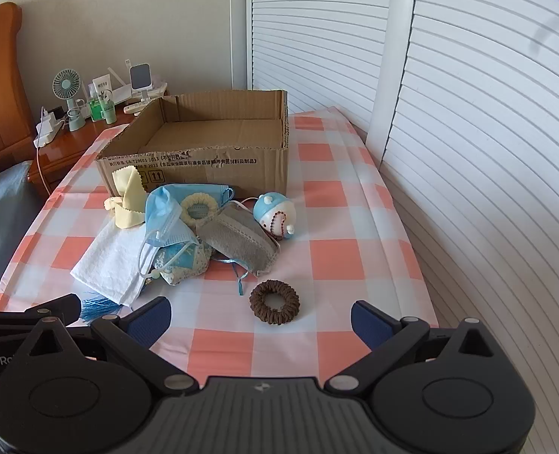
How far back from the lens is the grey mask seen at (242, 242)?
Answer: Somewhere near 0.286 m.
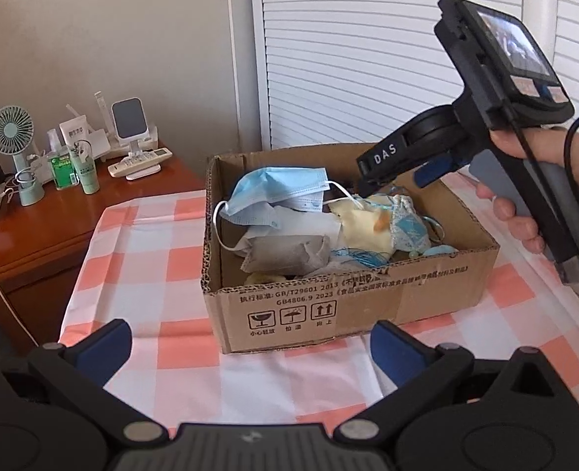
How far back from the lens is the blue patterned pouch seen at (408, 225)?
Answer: Somewhere near 0.372 m.
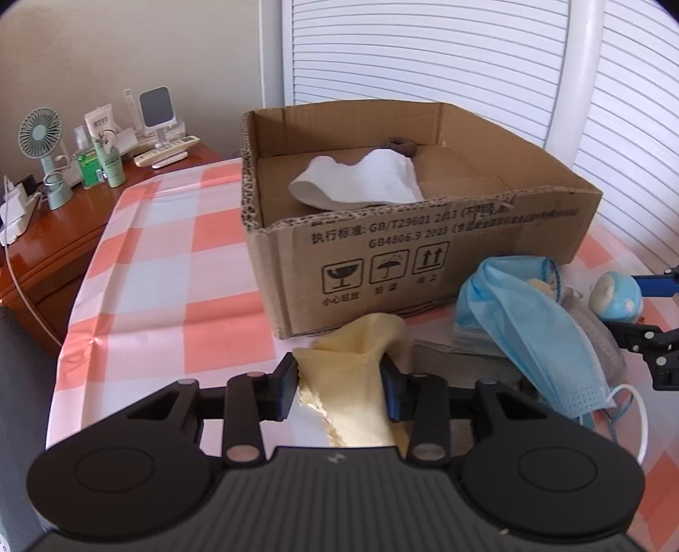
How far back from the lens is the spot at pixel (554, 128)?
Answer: Somewhere near 0.331 m.
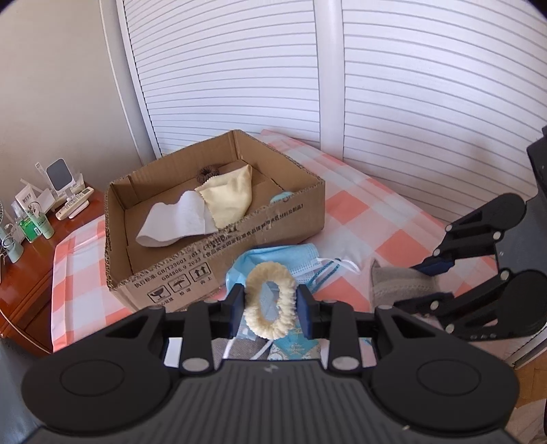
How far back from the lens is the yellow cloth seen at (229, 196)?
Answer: Somewhere near 0.359 m.
